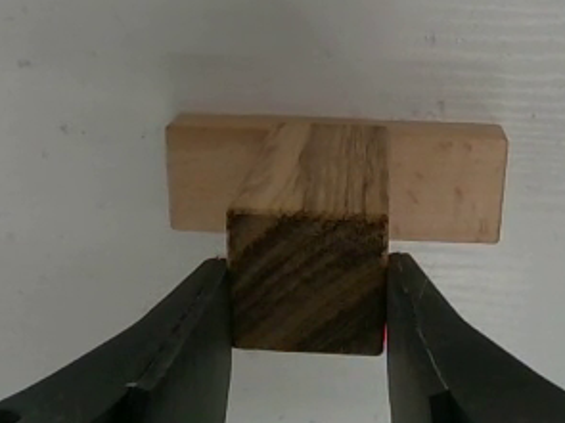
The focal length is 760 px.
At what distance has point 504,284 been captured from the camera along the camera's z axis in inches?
8.48

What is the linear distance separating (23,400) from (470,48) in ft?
0.480

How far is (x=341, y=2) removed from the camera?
19.3cm

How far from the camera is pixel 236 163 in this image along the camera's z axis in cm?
19.8

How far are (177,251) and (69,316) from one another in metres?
0.043

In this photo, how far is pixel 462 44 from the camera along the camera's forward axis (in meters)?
0.192

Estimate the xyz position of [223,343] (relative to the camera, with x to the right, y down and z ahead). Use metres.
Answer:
(-0.010, 0.023, 0.135)

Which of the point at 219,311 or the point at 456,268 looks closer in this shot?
the point at 219,311

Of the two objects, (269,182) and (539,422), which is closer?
(539,422)

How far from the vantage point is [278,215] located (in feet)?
0.448

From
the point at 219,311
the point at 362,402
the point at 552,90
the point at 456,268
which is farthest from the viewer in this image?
the point at 362,402

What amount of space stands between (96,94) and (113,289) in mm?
60

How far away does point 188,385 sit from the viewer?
106 mm

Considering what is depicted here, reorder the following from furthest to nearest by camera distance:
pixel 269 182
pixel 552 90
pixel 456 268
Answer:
pixel 456 268
pixel 552 90
pixel 269 182

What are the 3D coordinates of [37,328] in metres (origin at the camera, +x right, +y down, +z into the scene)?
(-0.076, 0.036, 0.244)

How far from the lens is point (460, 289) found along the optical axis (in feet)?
0.716

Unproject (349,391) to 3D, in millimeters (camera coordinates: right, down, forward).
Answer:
(21, 56, 236)

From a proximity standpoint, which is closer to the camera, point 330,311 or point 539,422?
point 539,422

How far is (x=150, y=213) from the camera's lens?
0.733 feet

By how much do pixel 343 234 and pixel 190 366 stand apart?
0.134ft

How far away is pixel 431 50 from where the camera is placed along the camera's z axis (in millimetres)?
194

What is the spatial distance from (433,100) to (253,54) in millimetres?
49

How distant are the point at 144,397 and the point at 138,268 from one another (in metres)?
0.149
